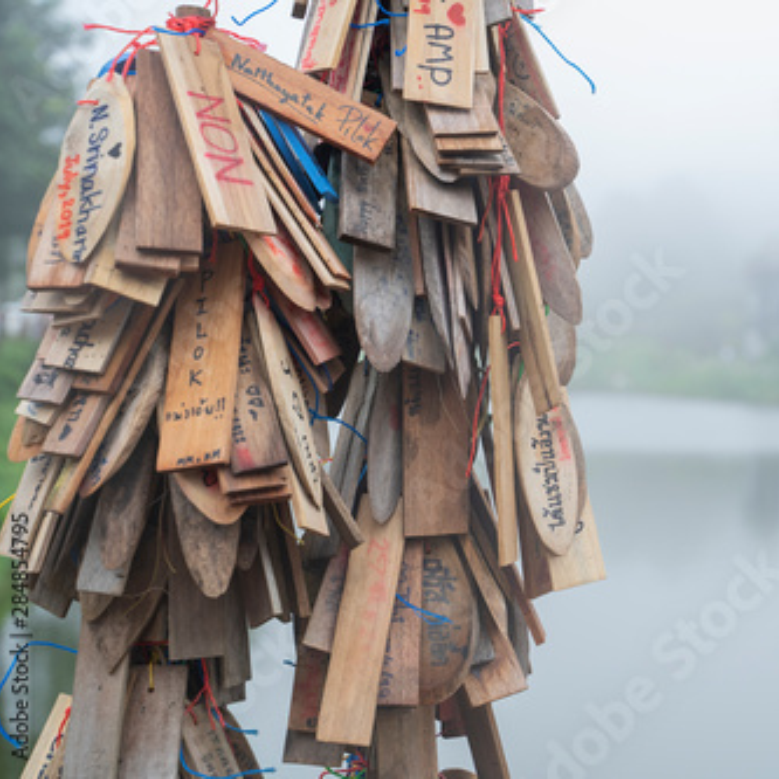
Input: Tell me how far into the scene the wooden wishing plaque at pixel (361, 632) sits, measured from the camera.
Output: It's 0.860 m away.
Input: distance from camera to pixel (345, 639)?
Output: The depth is 0.859 m.
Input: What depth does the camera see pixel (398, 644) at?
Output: About 0.864 m.
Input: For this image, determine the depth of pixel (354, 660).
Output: It's about 0.855 m away.
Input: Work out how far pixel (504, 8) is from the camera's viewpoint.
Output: Roughly 0.868 m from the viewpoint.
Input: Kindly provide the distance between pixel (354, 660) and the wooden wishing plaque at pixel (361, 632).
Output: Just about 0.017 m.
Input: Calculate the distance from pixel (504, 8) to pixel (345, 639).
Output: About 0.404 m apart.
